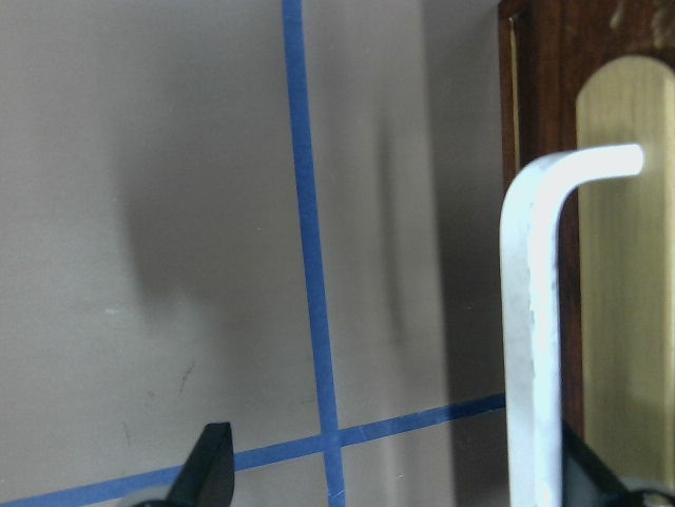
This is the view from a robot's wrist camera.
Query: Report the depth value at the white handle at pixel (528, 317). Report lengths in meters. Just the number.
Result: 0.133
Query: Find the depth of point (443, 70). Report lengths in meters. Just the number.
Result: 0.271
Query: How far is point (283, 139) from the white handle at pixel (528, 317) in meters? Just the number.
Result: 0.160
